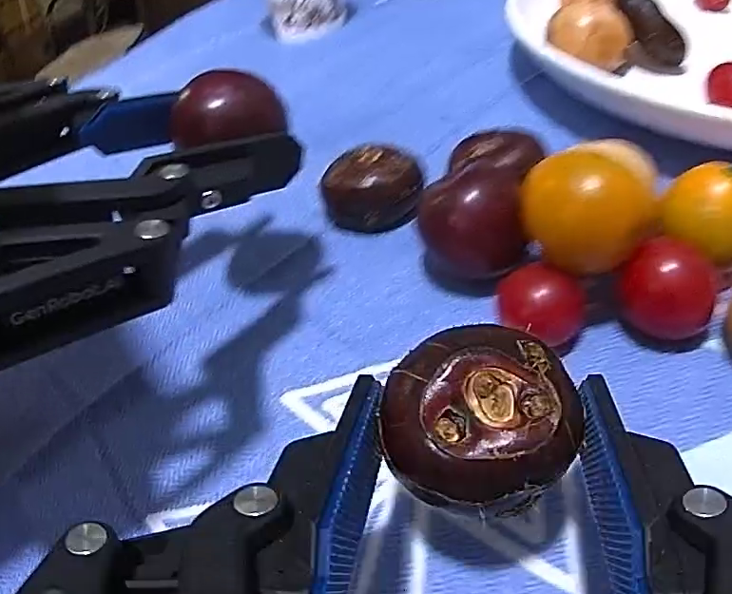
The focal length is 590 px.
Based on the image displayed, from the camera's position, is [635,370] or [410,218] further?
[410,218]

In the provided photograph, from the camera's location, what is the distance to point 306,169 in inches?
10.83

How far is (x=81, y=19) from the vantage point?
5.946ft

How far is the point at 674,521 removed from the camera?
70 mm

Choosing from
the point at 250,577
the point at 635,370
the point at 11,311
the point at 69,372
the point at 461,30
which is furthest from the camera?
the point at 461,30

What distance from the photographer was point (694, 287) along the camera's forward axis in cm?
15.2

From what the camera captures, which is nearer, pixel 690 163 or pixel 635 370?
pixel 635 370

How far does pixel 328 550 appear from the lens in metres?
0.08

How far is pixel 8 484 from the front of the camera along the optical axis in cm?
18.2

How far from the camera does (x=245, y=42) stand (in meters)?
0.41

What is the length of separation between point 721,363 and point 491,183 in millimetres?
94

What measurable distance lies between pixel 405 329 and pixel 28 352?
123 mm

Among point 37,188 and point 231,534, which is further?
point 37,188

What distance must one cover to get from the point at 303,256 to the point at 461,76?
0.501 ft

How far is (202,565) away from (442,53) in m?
0.33

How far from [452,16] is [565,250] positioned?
0.29m

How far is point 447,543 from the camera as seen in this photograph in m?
0.14

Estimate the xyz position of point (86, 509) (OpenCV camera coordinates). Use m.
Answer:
(-0.094, 0.070, 0.169)

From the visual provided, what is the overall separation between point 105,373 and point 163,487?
0.06 meters

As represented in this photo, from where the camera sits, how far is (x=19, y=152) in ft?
0.54

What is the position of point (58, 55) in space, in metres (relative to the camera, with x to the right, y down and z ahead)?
(-1.208, -0.852, 1.862)

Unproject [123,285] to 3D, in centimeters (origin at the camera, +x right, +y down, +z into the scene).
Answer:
(-5.4, -0.2, 12.2)

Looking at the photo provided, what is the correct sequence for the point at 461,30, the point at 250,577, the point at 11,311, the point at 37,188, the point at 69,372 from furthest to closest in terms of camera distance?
the point at 461,30 > the point at 69,372 > the point at 37,188 > the point at 11,311 > the point at 250,577
